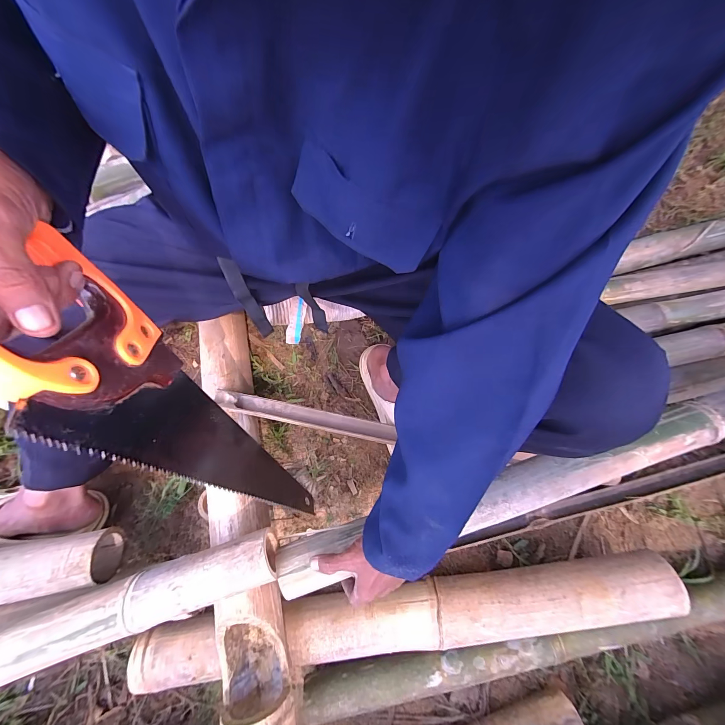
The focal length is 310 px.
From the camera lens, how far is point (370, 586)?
36.1 cm

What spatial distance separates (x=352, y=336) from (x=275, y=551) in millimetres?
418

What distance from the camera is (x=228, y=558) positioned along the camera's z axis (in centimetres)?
38.8

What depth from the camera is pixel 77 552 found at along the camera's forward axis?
42.5 cm

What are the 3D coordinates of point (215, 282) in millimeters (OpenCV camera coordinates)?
(-215, -117, 448)

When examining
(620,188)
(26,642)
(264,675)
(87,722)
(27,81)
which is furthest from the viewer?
(87,722)

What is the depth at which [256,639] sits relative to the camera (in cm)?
46.1

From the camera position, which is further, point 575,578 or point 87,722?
point 87,722

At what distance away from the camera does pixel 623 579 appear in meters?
0.44

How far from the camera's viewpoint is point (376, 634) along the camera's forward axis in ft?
1.51

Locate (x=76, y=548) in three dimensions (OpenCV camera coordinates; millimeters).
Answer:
(-400, 260, 428)

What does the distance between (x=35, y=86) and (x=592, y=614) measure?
2.612 ft

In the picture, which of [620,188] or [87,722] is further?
[87,722]

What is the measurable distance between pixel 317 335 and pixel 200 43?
1.840 feet

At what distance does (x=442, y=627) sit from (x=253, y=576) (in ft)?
0.95

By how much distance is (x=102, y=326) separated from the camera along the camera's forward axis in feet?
0.72

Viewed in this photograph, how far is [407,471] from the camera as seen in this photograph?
292 mm

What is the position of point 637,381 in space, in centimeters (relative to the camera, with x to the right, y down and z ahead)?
(21.3, 1.5, 23.8)

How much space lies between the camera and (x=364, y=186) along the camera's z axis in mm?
206

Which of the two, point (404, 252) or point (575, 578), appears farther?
point (575, 578)

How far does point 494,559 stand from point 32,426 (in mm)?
636

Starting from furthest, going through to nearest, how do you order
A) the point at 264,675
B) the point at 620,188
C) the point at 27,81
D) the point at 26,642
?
1. the point at 264,675
2. the point at 26,642
3. the point at 27,81
4. the point at 620,188

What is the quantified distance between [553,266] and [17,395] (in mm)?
293
